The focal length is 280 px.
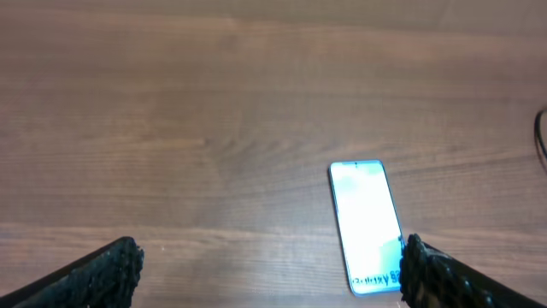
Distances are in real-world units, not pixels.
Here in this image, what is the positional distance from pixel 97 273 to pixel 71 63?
1.543ft

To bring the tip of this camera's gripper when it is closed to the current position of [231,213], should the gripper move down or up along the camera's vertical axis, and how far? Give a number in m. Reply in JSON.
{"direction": "down", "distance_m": 0.038}

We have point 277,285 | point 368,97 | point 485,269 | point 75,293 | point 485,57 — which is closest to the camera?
point 75,293

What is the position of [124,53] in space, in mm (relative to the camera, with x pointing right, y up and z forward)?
(-238, 161, 438)

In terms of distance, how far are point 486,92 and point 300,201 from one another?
14.67 inches

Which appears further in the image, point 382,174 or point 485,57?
point 485,57

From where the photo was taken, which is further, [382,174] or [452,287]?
[382,174]

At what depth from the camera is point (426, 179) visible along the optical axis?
37.8 cm

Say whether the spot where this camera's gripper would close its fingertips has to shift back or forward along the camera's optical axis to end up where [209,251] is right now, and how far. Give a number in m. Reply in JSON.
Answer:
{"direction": "forward", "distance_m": 0.224}

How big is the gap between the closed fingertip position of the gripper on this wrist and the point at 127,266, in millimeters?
47

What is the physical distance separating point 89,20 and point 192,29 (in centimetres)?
17.5

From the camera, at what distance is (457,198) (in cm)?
36.9

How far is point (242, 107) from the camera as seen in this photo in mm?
408

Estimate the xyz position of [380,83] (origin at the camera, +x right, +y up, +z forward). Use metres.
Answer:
(0.172, 0.115, 0.447)

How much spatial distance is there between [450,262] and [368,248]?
0.887 ft

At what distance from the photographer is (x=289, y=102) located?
41.8 centimetres

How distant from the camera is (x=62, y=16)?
46.4 centimetres

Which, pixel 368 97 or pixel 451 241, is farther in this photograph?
pixel 368 97

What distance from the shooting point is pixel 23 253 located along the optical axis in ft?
1.002

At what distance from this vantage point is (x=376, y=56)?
18.61 inches

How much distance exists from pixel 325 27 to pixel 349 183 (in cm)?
29.8

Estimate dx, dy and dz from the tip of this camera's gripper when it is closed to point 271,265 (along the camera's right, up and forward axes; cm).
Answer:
(-0.2, -9.3, 22.2)

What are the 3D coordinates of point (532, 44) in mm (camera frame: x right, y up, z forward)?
(485, 205, 517)

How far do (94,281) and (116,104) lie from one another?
38.4cm

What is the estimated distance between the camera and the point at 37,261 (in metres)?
0.303

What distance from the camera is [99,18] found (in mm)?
468

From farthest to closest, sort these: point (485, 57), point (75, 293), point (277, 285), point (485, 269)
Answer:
point (485, 57), point (485, 269), point (277, 285), point (75, 293)
